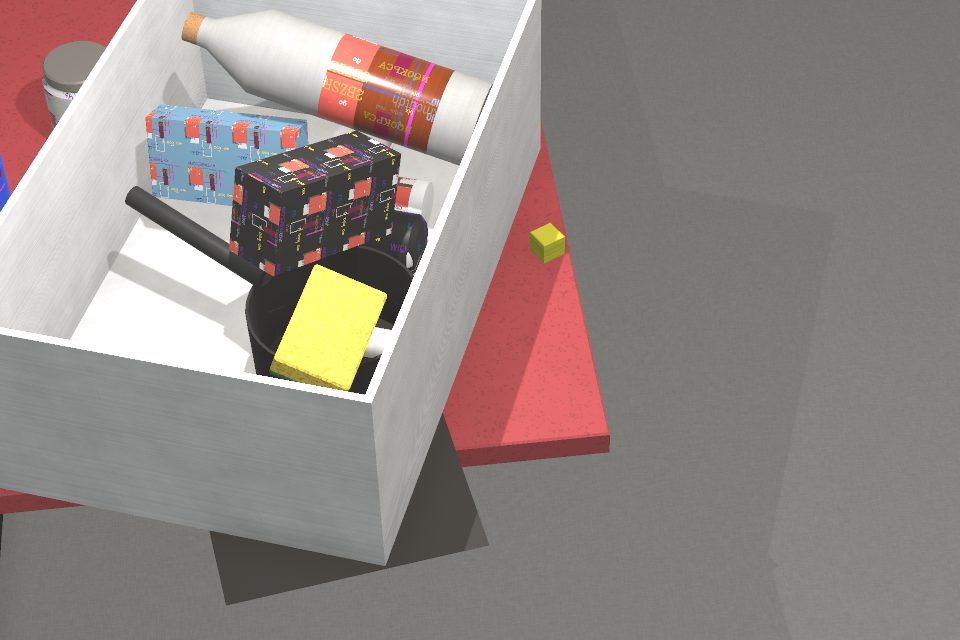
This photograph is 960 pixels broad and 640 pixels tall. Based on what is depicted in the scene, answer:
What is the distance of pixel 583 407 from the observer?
74.62 inches

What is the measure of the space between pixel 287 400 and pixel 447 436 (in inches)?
10.86

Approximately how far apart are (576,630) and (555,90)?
1.191 meters

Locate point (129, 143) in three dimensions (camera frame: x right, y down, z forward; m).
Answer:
(-0.367, -0.185, 2.032)

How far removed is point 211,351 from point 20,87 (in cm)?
50.7

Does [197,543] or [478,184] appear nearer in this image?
[478,184]

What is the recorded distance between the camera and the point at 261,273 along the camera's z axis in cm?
189.5

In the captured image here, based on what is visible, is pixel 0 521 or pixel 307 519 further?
pixel 0 521

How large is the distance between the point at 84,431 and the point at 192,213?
0.422 m

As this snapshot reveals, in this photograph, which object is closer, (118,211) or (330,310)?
(330,310)

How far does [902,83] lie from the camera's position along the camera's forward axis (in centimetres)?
353.0

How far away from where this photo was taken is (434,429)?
1.871 metres

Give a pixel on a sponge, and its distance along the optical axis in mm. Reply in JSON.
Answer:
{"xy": [328, 331], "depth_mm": 1781}

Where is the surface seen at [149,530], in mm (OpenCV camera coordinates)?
(-482, 307, 2834)

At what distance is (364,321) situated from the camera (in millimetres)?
1797

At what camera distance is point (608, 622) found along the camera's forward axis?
270.5cm

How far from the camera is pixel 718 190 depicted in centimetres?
333.4

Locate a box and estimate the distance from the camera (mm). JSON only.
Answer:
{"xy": [313, 202], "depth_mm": 1838}

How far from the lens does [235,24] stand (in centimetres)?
192.3
